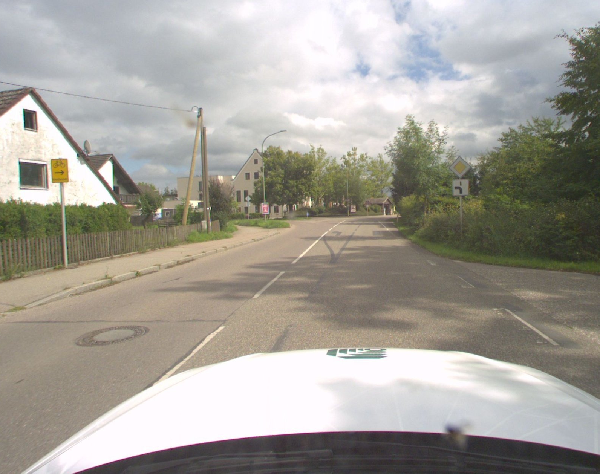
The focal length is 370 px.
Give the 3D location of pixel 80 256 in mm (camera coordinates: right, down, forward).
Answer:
(-6086, 505, 11507)

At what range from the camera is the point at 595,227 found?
9159 mm

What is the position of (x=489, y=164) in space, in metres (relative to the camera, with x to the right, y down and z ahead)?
(12.60, -4.71, 22.29)

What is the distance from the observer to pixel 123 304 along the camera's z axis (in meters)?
6.74

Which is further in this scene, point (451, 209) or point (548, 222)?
point (451, 209)

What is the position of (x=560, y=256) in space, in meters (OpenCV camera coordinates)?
(7.30, 0.55, 9.31)

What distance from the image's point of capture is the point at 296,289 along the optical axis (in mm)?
7392

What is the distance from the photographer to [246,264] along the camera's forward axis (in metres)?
11.2

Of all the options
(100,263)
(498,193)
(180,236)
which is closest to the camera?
(100,263)

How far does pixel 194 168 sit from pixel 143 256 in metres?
11.6

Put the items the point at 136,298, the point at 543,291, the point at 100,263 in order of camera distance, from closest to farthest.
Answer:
1. the point at 543,291
2. the point at 136,298
3. the point at 100,263

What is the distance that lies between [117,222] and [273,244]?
623cm

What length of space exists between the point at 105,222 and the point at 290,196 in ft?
131

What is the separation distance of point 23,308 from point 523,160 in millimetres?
23380

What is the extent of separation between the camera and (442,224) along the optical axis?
50.0 feet

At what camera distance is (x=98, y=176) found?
20.0 m

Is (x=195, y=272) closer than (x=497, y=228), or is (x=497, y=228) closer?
(x=195, y=272)

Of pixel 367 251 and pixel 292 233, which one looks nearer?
pixel 367 251

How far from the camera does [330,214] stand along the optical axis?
68.8 metres

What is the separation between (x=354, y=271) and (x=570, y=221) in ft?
20.2

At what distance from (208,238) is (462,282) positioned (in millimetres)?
16531

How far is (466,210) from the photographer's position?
16735 mm

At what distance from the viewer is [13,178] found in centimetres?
1685
